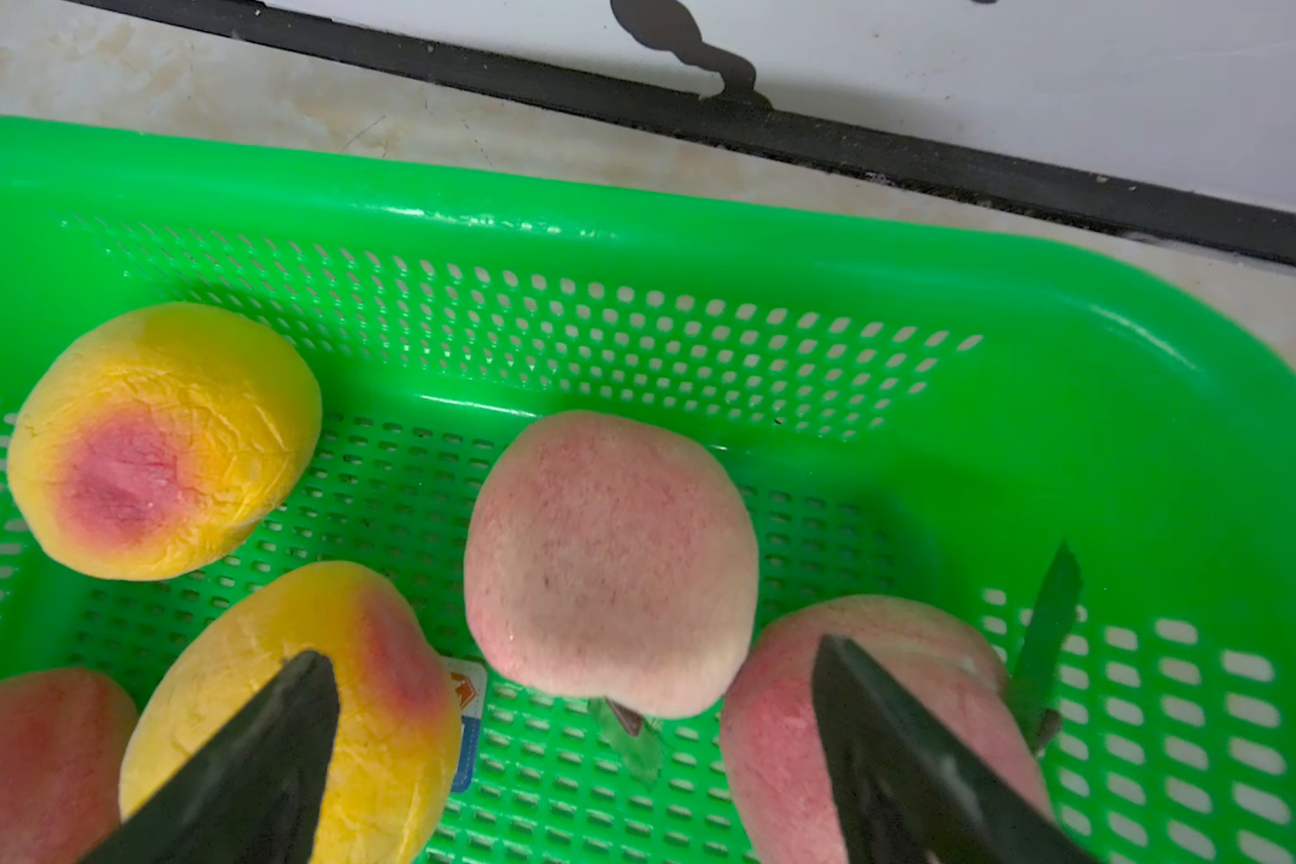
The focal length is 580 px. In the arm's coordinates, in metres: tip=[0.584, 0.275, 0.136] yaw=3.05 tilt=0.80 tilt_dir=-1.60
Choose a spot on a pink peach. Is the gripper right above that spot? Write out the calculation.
Pink peach: at (609, 564)
Going straight down, the gripper lands at: (589, 648)
Offset right in the picture ≈ 0.005 m
Offset up in the picture ≈ 0.018 m
Picture right, in the arm's axes = (cos(yaw), sin(yaw)) = (cos(3.05), sin(3.05)) = (-0.996, 0.091)
Picture up, in the arm's axes = (-sin(yaw), cos(yaw)) = (-0.091, -0.996)
Move = offset right × picture right + offset up × picture up = 0.005 × (-0.996, 0.091) + 0.018 × (-0.091, -0.996) = (-0.007, -0.017) m
Target = tip + move = (0.584, 0.275) + (-0.007, -0.017) = (0.577, 0.258) m
Length of the move = √((-0.007)² + (-0.017)²) = 0.018 m
Lined up (within 0.02 m)? 0.018 < 0.02, so yes
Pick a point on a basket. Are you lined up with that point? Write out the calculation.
Basket: at (482, 207)
Going straight down, the gripper lands at: (589, 648)
Offset right in the picture ≈ -0.022 m
Offset up in the picture ≈ 0.088 m
Picture right, in the arm's axes = (cos(yaw), sin(yaw)) = (cos(3.05), sin(3.05)) = (-0.996, 0.091)
Picture up, in the arm's axes = (-sin(yaw), cos(yaw)) = (-0.091, -0.996)
Move = offset right × picture right + offset up × picture up = -0.022 × (-0.996, 0.091) + 0.088 × (-0.091, -0.996) = (0.014, -0.090) m
Target = tip + move = (0.584, 0.275) + (0.014, -0.090) = (0.598, 0.185) m
Length of the move = √(0.014² + (-0.090)²) = 0.091 m
Lined up (within 0.02 m)? 0.091 ≥ 0.02, so no
